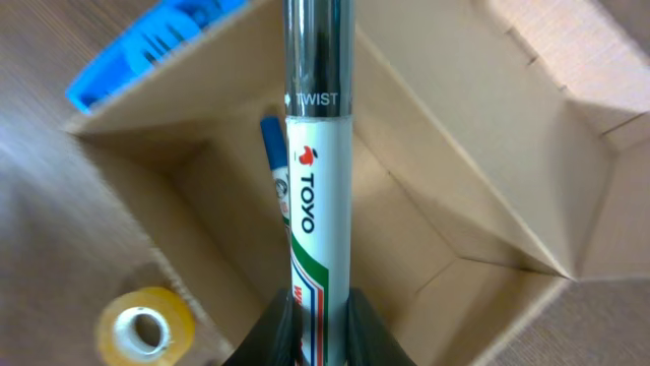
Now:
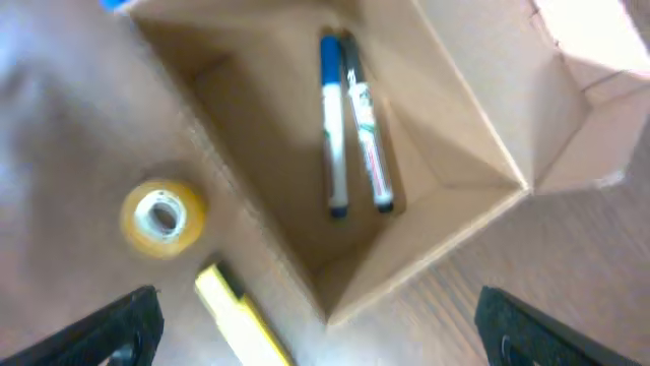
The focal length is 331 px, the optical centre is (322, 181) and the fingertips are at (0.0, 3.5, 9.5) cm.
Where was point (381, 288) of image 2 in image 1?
out of view
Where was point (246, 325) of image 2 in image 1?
out of view
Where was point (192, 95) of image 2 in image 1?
[167, 193]
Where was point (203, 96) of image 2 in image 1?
[184, 188]
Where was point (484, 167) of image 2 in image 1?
[507, 246]
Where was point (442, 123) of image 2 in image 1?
[449, 197]
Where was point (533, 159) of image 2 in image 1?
[567, 238]
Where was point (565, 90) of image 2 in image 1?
[583, 140]
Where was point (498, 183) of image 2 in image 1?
[526, 266]
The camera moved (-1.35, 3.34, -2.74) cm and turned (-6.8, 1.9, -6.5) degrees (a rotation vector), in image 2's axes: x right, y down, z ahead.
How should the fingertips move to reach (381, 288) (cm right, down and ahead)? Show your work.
In image 1: out of view, so can't triangulate
Estimated depth ~ 17.3 cm
Right of the camera = (x - centre x) * depth / focal length = (381 - 322) * 17.3 / 331 = 3.1 cm
Down from the camera = (y - centre y) * depth / focal length = (288 - 181) * 17.3 / 331 = 5.6 cm
From the fingertips = (right, down, depth) - fingertips = (3.1, 5.6, 17.3) - (0.0, 3.5, 9.5) = (3.1, 2.1, 7.8) cm
Between the fingers? no
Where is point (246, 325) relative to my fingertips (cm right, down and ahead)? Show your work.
In image 1: out of view, so can't triangulate
Estimated depth ~ 25.6 cm
Right of the camera = (x - centre x) * depth / focal length = (246 - 322) * 25.6 / 331 = -5.9 cm
Down from the camera = (y - centre y) * depth / focal length = (325 - 181) * 25.6 / 331 = 11.1 cm
From the fingertips = (right, down, depth) - fingertips = (-5.9, 11.1, 25.6) - (0.0, 3.5, 9.5) = (-5.9, 7.6, 16.1) cm
Between the fingers? no
